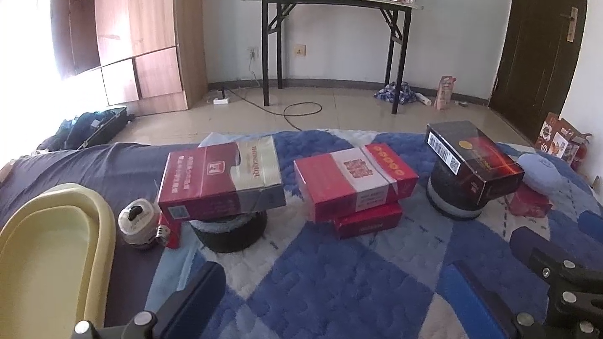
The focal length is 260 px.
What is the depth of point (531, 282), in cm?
18.1
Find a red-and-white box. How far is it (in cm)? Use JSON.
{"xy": [355, 177], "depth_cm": 20.7}
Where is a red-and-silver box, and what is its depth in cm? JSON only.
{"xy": [222, 177], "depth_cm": 16.7}
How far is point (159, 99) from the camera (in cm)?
143.3
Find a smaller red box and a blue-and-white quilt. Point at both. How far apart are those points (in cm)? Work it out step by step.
Smaller red box: pixel (367, 223), depth: about 21.3 cm
Blue-and-white quilt: pixel (336, 316), depth: about 16.9 cm
Gap in the image plane: about 6.8 cm
Depth gap = 21.3 - 16.9 = 4.4 cm
Straight-line distance = sqrt(gap in the image plane^2 + depth gap^2) = sqrt(6.8^2 + 4.4^2) = 8.1 cm
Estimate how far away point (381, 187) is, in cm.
20.2
